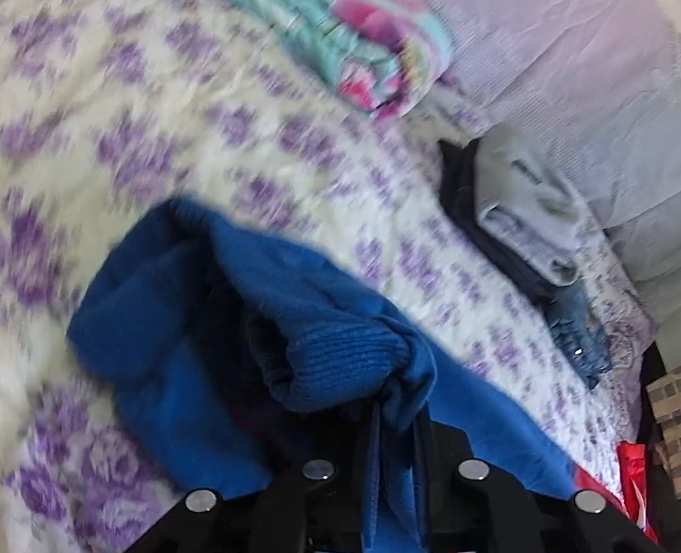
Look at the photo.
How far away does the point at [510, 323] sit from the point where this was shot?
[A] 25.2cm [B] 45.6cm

B

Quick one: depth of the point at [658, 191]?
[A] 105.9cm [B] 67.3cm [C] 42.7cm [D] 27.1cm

B

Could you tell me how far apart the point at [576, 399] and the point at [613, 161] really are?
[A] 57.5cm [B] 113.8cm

A

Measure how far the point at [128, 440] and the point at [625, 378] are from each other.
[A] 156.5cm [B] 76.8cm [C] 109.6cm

C

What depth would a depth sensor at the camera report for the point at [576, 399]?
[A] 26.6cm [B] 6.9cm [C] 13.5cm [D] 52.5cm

D

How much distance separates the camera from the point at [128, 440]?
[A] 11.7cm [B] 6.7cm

A

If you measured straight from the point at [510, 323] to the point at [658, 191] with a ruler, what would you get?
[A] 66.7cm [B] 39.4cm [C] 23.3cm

A

